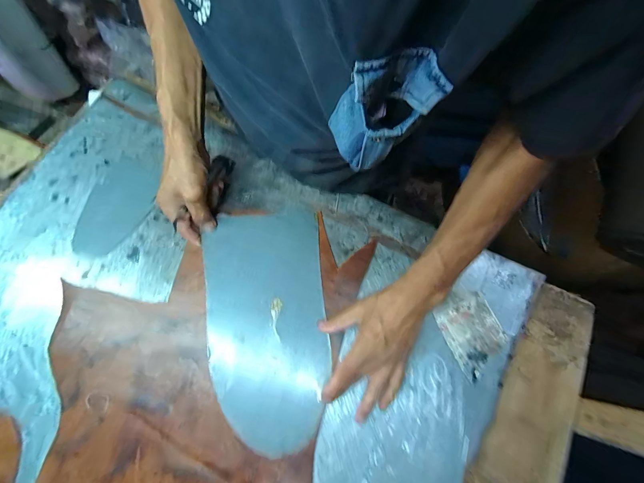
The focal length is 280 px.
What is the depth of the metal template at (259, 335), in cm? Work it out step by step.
Edges: (257, 215), (277, 458)
Real size ≈ 32.1 cm
Apparent size = √((277 - 257)² + (458 - 215)²) = 244 px
Distance = focal length · real size / apparent size = 280 · 32.1 / 244 = 36.8 cm
